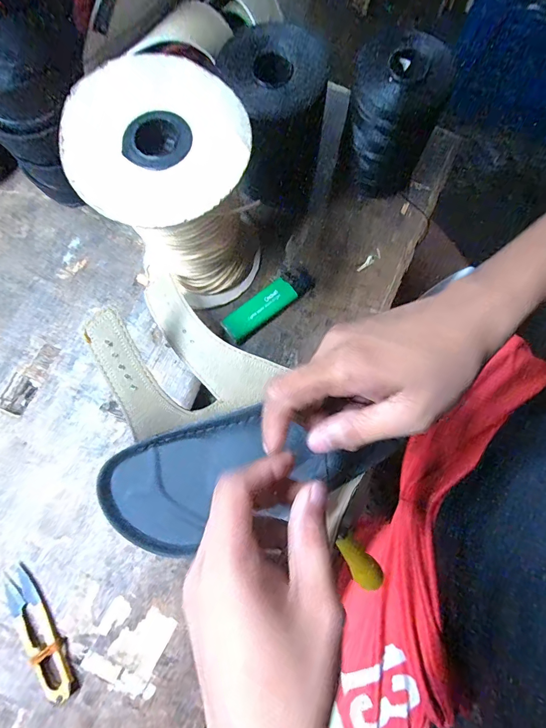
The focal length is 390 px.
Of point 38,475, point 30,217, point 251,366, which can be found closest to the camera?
point 251,366

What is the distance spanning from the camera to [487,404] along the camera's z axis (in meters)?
0.417

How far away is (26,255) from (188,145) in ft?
0.738

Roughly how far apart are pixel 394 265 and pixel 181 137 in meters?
0.211

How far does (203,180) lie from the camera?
0.211 meters

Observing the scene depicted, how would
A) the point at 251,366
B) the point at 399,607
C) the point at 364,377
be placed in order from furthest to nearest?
the point at 399,607 > the point at 251,366 > the point at 364,377

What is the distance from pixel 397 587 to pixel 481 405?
0.221 m

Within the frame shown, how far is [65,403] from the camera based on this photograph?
32.9cm

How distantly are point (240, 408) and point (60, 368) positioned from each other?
167mm

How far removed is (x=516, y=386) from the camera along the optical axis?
1.299ft

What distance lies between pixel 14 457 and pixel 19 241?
0.634 ft

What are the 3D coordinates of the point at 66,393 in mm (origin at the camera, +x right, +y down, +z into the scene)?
(-177, 25, 331)

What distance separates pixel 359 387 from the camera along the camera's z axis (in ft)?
0.664

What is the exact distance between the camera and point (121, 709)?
0.290 m

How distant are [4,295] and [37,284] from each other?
1.17 inches

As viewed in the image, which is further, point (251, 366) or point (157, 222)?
point (251, 366)

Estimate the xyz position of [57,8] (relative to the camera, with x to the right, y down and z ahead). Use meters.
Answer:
(-0.132, -0.218, 0.236)

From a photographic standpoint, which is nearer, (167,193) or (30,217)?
(167,193)

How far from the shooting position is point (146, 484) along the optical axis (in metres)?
0.305

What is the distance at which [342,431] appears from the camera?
221 mm

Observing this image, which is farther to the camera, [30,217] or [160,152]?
[30,217]

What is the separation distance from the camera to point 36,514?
0.315 metres

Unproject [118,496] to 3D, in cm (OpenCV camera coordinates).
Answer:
(-12.1, 10.4, 30.3)
